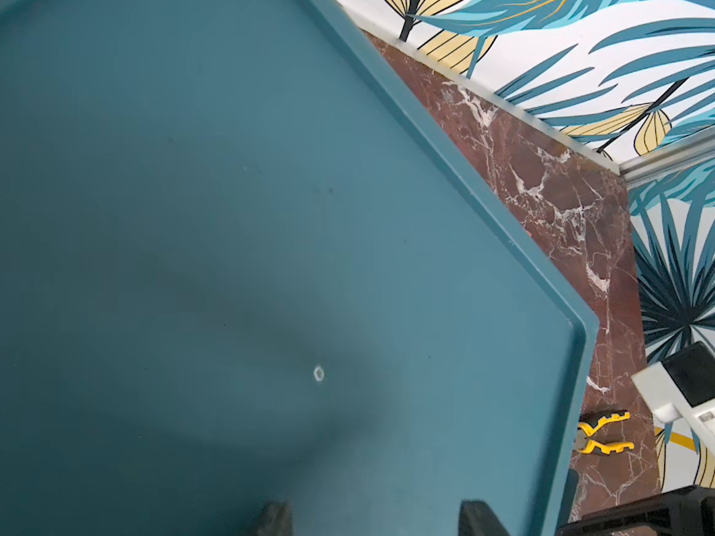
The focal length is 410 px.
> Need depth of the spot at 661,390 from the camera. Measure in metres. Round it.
Around 0.25 m.
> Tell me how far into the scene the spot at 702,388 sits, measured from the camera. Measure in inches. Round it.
Its depth is about 9 in.
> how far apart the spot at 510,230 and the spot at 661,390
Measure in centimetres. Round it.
My estimate is 17 cm.
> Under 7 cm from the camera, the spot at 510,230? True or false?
False.
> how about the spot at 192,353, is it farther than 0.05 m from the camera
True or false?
True.
